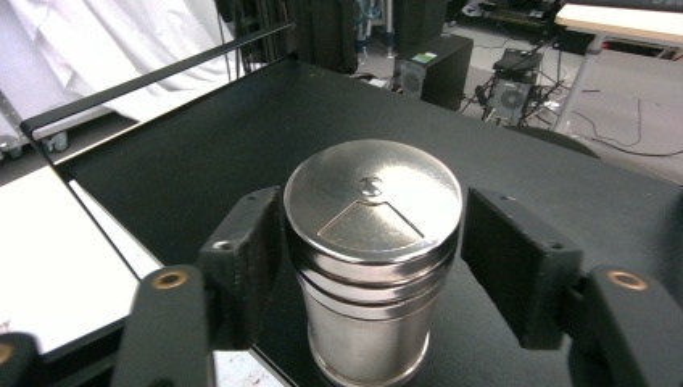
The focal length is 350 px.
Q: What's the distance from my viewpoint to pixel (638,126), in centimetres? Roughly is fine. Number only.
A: 169
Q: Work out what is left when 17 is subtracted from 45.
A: Subtracting 17 from 45 leaves 28.
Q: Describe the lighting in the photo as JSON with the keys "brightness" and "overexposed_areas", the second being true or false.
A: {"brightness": "bright", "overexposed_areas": true}
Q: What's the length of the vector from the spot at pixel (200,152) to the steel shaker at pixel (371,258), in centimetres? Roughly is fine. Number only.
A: 20
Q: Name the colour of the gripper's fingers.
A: Black or dark grey
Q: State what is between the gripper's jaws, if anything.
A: A shiny metal canister with a round lid is between the gripper's jaws.
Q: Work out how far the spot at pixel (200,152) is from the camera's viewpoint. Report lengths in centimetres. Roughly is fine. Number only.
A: 23
